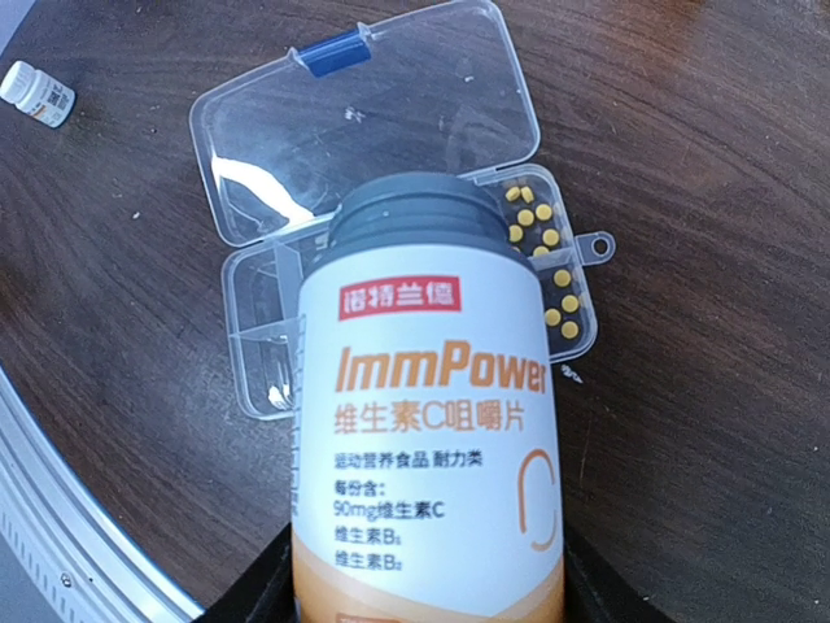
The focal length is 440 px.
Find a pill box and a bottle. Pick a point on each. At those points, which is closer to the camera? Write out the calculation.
Pill box: pixel (422, 90), depth: about 17.0 cm
Bottle: pixel (428, 496), depth: about 5.7 cm
Compare the depths: 5.7 < 17.0
Answer: bottle
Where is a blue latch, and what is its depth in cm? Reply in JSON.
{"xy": [344, 51], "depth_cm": 14.7}
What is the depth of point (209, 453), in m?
0.170
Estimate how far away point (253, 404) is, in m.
0.153
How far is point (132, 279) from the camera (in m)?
0.193
